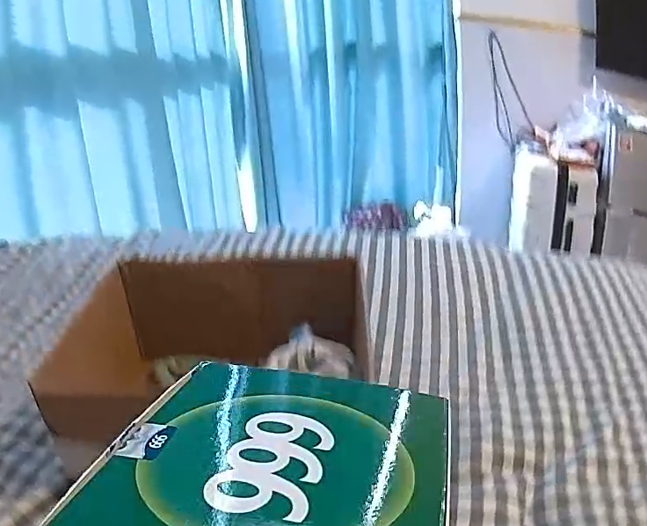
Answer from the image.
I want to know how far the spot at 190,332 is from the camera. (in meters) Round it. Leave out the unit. 0.49
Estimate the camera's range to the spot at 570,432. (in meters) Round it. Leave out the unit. 0.41
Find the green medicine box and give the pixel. 273,514
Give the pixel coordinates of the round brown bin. no round brown bin visible
